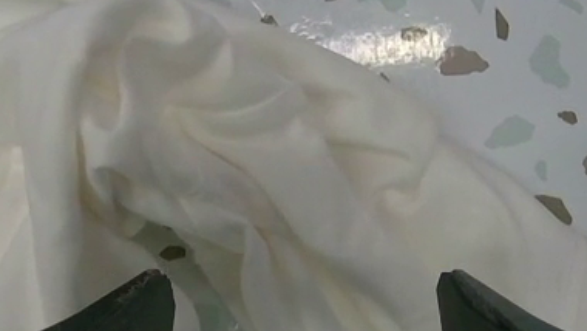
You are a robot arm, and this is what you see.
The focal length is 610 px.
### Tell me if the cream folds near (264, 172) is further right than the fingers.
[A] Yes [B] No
B

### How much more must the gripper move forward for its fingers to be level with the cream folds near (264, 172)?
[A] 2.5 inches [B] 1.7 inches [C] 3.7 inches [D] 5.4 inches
B

